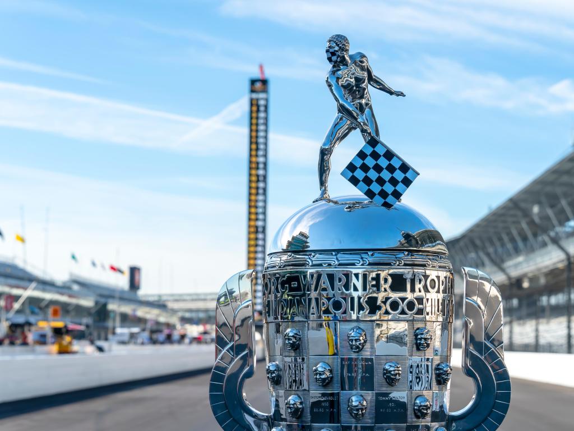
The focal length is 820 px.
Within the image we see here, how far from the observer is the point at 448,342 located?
5102 millimetres

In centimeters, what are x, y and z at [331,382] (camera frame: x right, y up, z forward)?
(26, -98, 481)

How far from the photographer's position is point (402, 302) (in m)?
4.84

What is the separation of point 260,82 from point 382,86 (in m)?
55.4

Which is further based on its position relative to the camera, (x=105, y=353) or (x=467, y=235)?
(x=467, y=235)

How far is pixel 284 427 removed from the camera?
5.02 meters

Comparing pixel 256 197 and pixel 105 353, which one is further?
pixel 256 197

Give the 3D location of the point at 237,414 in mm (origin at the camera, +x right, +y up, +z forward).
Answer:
(-323, -1295, 5324)

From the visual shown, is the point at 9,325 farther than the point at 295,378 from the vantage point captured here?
Yes

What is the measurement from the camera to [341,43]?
5562mm

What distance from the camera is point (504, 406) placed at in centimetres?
521

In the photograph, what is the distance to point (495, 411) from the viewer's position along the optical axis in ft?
17.1

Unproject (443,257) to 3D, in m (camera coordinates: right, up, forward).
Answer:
(0.99, -0.27, 5.15)

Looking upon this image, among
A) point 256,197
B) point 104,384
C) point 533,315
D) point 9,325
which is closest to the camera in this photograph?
point 104,384

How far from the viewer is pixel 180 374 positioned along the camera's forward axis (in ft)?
113

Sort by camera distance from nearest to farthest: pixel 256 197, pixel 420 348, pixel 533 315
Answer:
pixel 420 348, pixel 533 315, pixel 256 197

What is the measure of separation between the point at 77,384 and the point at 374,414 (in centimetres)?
2046

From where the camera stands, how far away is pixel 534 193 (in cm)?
4022

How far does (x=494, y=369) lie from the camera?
523 centimetres

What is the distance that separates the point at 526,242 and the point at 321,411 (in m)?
49.8

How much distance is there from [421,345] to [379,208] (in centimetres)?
91

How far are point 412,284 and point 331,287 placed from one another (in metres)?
0.49

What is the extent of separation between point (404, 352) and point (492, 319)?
2.52ft
